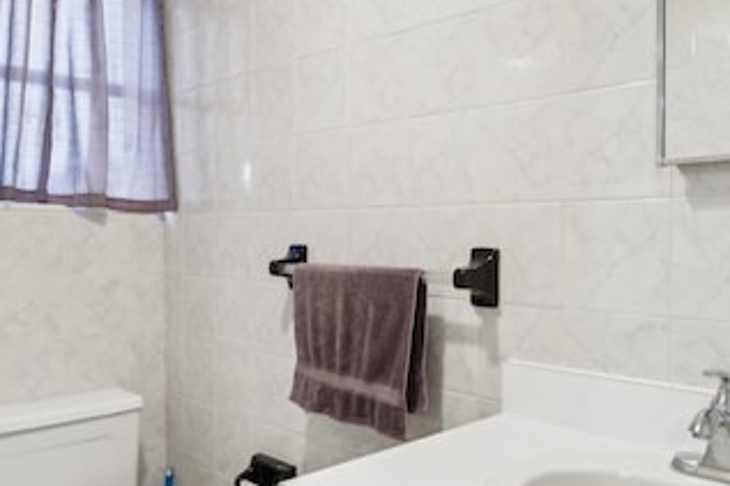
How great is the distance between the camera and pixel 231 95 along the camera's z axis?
6.73 feet

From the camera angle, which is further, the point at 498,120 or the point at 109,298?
the point at 109,298

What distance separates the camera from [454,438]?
1172 mm

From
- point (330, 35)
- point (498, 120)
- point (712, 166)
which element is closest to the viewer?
point (712, 166)

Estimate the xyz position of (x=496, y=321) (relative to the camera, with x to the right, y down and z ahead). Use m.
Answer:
(0.27, 0.16, 1.34)

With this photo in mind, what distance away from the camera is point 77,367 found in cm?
220

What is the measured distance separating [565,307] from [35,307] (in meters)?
1.64

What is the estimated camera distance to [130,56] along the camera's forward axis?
229cm

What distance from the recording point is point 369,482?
0.98 m

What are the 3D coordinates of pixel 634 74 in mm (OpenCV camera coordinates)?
(468, -291, 1123)

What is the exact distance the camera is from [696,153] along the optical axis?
1033 mm

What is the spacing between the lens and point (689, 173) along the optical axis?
106 cm

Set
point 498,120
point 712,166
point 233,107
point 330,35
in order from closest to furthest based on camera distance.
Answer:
1. point 712,166
2. point 498,120
3. point 330,35
4. point 233,107

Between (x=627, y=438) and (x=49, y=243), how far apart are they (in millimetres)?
1780

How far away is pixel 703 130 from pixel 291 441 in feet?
4.35

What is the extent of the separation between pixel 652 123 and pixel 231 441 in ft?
5.09

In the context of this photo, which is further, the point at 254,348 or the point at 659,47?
the point at 254,348

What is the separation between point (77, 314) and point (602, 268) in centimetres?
170

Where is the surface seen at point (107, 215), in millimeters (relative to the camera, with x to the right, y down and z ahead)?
(-843, -95, 2265)

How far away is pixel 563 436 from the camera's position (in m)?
1.18

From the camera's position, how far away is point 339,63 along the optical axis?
1678 mm

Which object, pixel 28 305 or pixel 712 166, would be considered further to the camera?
pixel 28 305

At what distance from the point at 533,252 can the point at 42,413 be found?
4.82 feet
